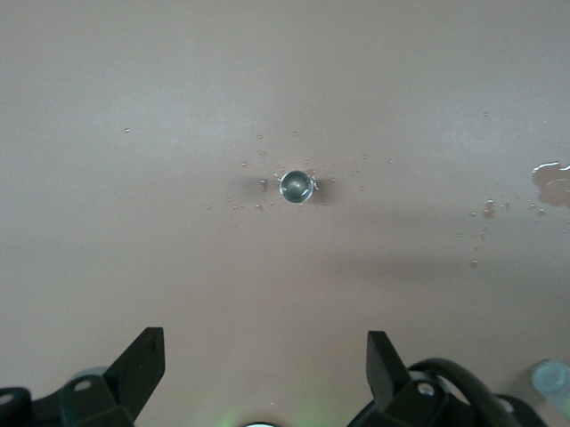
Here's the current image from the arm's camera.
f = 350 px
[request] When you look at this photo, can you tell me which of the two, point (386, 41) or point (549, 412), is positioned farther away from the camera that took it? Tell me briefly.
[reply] Comparing point (549, 412) and point (386, 41), the more distant object is point (549, 412).
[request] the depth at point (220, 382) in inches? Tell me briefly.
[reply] The distance from the camera to point (220, 382) is 27.1 inches.
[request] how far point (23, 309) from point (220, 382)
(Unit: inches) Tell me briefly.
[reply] From point (23, 309) to point (220, 382) it is 16.3 inches.
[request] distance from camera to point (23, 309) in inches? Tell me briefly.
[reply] Point (23, 309) has a depth from the camera of 26.5 inches.
